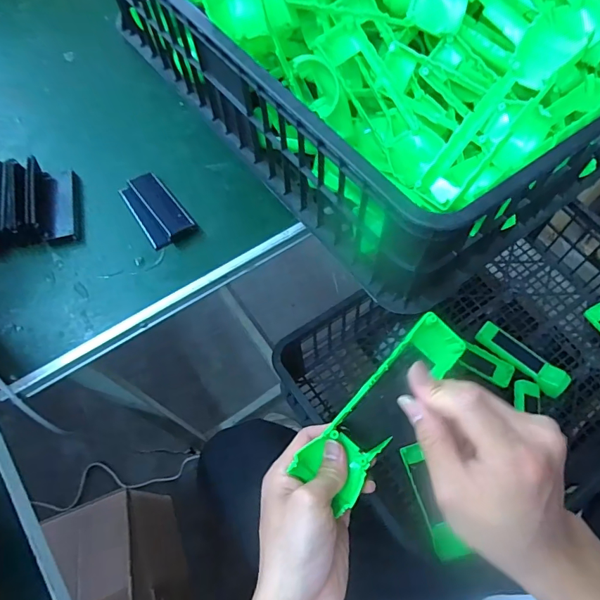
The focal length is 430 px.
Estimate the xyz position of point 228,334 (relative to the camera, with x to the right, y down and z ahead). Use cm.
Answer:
(-19.6, 10.0, 121.4)

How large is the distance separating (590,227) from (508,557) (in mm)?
701

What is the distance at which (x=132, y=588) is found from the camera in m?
0.70

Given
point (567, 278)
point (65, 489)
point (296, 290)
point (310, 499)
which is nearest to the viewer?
point (310, 499)

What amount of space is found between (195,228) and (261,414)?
68.4 centimetres

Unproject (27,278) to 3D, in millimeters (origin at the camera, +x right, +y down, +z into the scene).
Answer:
(-275, -19, 464)

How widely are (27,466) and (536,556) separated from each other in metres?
1.09

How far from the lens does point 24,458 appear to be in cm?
98.8

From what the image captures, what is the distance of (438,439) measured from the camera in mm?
239

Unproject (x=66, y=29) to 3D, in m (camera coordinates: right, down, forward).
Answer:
(-0.323, -0.373, 0.660)

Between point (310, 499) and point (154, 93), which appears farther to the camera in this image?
point (154, 93)

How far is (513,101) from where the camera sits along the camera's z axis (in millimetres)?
358

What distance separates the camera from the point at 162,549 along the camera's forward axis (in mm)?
856

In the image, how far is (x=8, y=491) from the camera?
332 millimetres

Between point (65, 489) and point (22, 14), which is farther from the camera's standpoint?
point (65, 489)

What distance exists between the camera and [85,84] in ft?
2.00

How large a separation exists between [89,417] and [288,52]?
1014 mm

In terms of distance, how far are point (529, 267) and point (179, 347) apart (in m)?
0.93

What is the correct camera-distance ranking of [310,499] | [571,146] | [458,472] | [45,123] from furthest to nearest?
[45,123]
[571,146]
[310,499]
[458,472]

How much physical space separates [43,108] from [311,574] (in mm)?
619

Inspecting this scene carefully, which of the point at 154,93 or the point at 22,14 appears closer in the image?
the point at 154,93

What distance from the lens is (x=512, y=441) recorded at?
0.20m

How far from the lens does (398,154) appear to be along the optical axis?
0.41 m
